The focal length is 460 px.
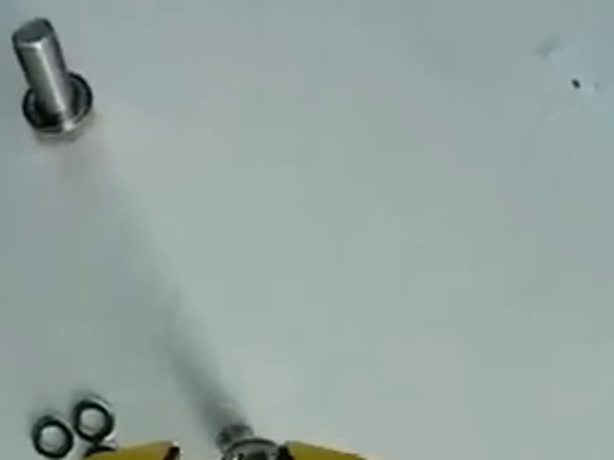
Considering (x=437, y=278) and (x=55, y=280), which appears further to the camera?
(x=437, y=278)

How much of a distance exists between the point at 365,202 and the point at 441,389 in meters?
0.104

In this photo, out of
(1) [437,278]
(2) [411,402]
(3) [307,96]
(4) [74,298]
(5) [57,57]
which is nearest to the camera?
(5) [57,57]

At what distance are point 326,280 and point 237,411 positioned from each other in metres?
0.074

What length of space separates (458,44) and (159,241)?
0.256m

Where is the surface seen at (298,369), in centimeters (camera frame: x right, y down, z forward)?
(-0.3, 6.3, 20.2)

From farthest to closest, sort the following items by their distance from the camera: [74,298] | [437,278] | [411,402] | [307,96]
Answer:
[307,96] > [437,278] > [411,402] > [74,298]

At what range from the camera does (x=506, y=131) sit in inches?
11.35

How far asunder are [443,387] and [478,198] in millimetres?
111

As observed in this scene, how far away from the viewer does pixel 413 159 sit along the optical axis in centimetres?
25.8

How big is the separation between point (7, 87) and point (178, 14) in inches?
4.55

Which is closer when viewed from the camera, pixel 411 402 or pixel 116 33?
pixel 411 402

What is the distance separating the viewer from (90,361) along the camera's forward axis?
0.180 meters

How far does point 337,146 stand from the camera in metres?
0.248

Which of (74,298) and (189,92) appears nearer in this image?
(74,298)

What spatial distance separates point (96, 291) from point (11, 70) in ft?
0.489

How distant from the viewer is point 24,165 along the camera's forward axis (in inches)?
7.92

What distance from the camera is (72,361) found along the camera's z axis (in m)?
0.177

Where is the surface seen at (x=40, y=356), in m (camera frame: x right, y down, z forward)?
(-0.118, 0.058, 0.174)

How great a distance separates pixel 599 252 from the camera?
27.7 cm

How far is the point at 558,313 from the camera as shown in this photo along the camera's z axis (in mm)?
250

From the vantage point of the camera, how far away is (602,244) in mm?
280

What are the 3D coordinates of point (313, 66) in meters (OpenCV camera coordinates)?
(0.007, -0.099, 0.265)
